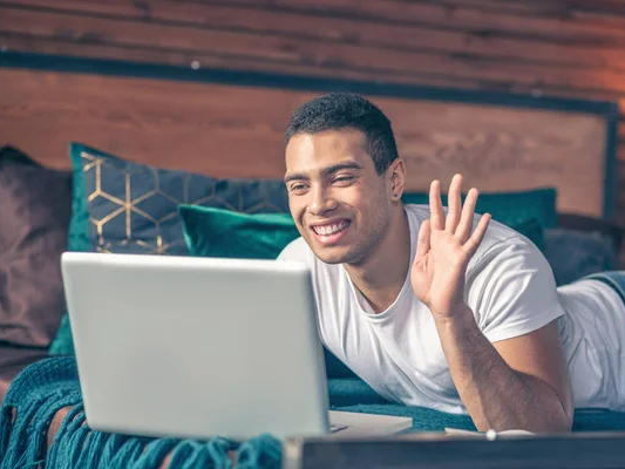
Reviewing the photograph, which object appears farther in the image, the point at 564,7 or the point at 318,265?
the point at 564,7

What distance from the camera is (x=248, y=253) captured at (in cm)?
226

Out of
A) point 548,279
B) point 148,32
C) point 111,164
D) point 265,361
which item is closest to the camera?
point 265,361

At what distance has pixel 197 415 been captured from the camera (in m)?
1.27

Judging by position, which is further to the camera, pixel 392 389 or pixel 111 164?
pixel 111 164

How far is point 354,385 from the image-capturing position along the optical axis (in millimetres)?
2081

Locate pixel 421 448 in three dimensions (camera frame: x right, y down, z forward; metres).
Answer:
(0.13, 0.25, 1.03)

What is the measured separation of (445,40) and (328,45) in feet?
1.61

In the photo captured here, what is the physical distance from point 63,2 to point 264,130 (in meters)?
0.79

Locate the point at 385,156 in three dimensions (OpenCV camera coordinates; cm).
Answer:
(15, -16, 184)

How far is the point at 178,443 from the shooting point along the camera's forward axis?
127cm

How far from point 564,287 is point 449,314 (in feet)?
2.73

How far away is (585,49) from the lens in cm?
370

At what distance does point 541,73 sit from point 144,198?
1926mm

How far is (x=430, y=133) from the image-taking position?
11.2 ft

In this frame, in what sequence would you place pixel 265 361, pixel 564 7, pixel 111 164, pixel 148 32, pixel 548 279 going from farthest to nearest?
1. pixel 564 7
2. pixel 148 32
3. pixel 111 164
4. pixel 548 279
5. pixel 265 361

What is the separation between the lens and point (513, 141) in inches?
138

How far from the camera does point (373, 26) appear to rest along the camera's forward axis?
3372mm

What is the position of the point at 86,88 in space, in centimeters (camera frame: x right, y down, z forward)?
(-75, -48, 297)

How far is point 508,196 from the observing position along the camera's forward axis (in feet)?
8.52

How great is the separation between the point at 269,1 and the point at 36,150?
984 millimetres

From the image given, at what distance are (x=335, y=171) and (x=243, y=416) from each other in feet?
2.12

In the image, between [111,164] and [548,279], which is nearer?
[548,279]
